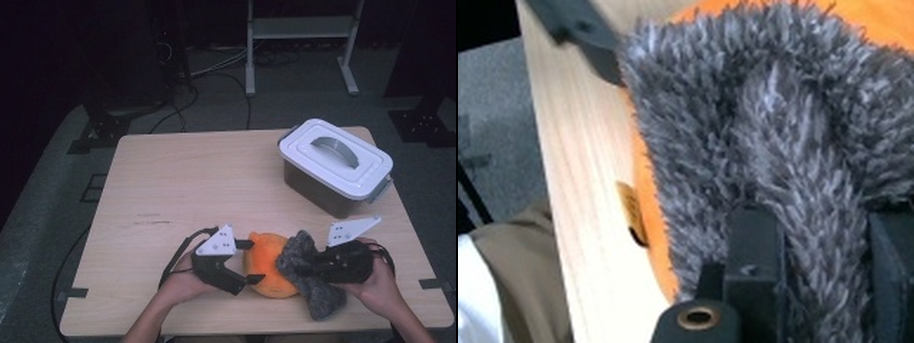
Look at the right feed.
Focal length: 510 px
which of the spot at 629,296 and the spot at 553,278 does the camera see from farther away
The spot at 553,278.

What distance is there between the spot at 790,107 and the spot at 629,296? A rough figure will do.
About 6 inches.

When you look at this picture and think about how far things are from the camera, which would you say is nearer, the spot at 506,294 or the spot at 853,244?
The spot at 853,244.

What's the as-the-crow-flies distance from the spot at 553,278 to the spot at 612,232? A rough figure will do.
About 5 inches.

